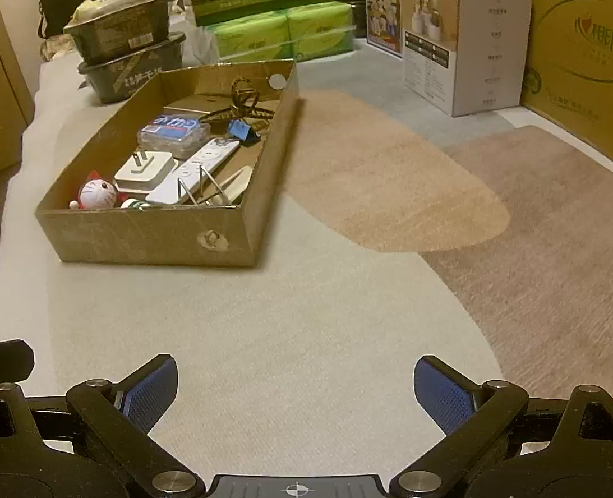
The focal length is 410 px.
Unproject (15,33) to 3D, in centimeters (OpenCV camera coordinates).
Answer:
(-123.0, -93.6, 129.9)

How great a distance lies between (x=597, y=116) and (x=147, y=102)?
0.619 m

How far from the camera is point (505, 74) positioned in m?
0.505

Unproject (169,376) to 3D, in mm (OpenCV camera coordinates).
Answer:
(-40, 37, 113)

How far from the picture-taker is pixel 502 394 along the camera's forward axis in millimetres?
84

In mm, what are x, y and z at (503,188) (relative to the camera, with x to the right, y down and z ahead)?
(209, -65, 408)

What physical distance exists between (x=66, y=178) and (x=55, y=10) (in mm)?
1398

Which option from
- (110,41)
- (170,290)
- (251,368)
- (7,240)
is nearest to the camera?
(251,368)

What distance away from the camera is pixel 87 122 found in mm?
644

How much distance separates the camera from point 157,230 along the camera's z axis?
334mm

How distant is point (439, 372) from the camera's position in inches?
4.30

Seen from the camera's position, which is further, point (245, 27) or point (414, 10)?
point (245, 27)

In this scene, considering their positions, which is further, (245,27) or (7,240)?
(245,27)

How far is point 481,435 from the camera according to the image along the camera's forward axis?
0.227ft

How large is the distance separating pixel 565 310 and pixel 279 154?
1.060ft

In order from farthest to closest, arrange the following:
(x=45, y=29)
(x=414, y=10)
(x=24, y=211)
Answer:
(x=45, y=29) → (x=414, y=10) → (x=24, y=211)

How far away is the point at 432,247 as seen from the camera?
355 mm

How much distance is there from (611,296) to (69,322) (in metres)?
0.477

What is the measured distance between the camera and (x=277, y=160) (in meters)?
0.438

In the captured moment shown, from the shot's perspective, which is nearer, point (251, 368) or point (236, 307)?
point (251, 368)

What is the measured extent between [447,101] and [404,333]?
1.190 feet

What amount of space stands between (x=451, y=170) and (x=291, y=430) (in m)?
0.322

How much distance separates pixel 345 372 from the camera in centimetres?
27.7
